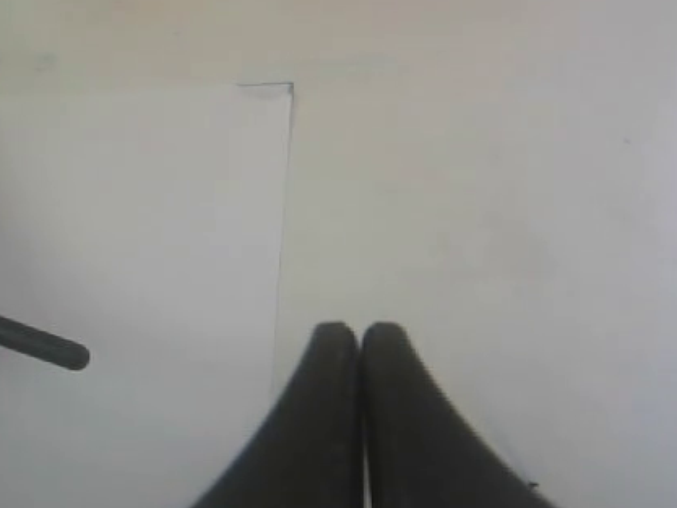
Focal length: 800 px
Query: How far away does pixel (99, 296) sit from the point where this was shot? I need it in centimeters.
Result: 35.8 centimeters
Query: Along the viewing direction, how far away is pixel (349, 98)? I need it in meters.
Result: 0.469 meters
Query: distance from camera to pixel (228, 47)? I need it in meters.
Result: 0.523 meters
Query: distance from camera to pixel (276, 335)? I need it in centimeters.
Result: 33.6 centimeters
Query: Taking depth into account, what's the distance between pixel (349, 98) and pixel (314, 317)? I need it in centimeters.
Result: 17.4 centimeters
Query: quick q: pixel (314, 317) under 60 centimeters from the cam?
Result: yes
